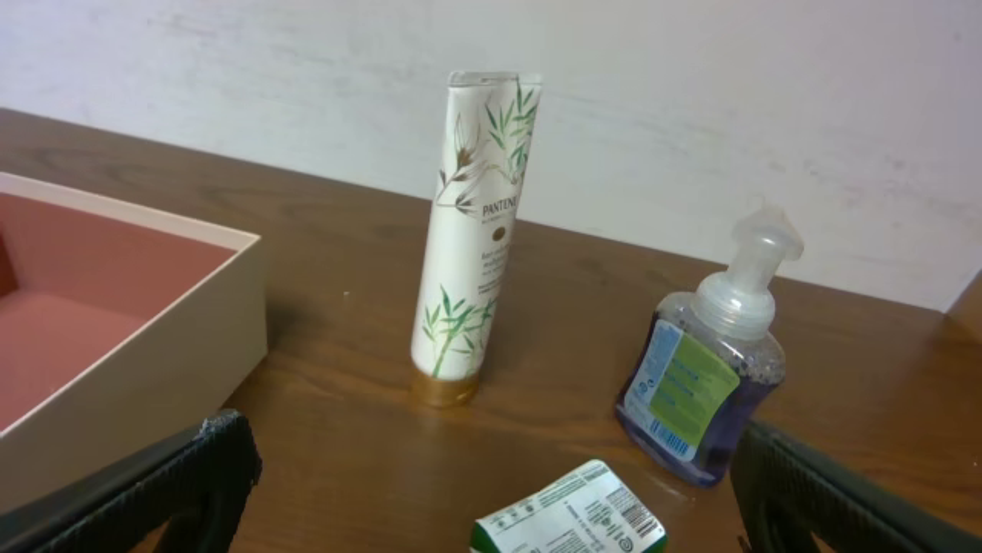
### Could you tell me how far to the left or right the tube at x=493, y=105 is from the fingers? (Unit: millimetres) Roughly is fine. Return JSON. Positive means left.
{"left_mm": -2}

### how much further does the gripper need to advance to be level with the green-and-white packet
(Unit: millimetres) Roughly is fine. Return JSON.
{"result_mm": 106}

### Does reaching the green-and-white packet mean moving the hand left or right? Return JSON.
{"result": "right"}

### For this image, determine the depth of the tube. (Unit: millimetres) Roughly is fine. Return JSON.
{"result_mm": 252}

